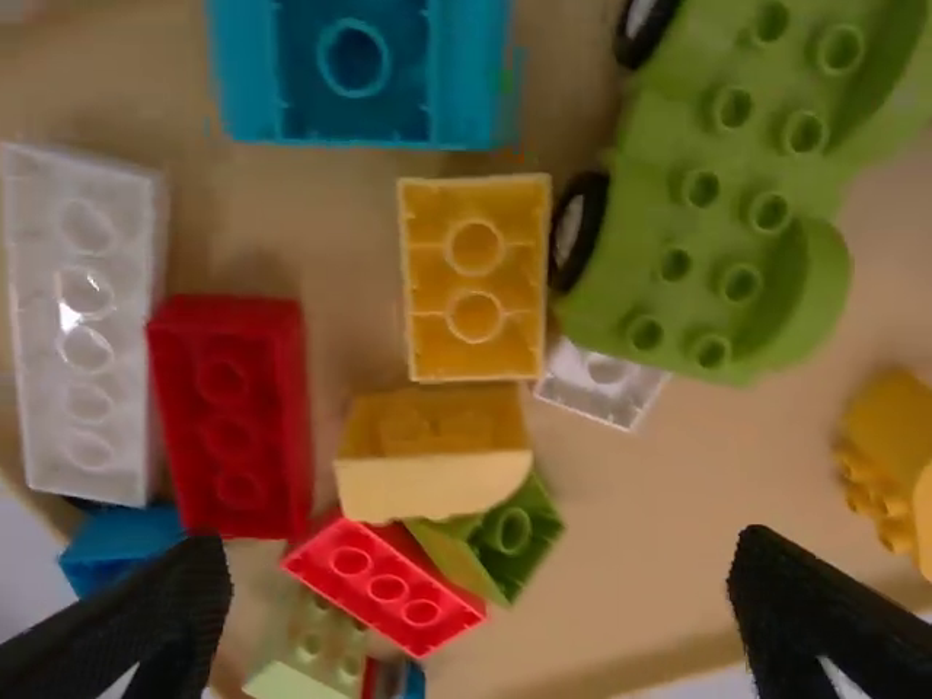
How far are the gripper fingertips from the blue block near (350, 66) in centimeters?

9.7 cm

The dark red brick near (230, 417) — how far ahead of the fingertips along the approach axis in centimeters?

5.2 cm

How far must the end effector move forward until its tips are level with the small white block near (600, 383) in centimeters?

6.7 cm

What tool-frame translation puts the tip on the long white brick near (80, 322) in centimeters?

10.0 cm left, 1.8 cm up, 6.0 cm forward

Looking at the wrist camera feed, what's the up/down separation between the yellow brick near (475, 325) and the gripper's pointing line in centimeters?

1.9 cm up

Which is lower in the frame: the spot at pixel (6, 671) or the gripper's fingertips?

the spot at pixel (6, 671)

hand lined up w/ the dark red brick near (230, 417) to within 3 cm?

no

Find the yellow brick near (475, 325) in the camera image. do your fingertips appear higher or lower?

lower

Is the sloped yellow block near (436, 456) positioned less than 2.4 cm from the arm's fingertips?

no

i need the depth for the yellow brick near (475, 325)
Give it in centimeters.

13.6 cm

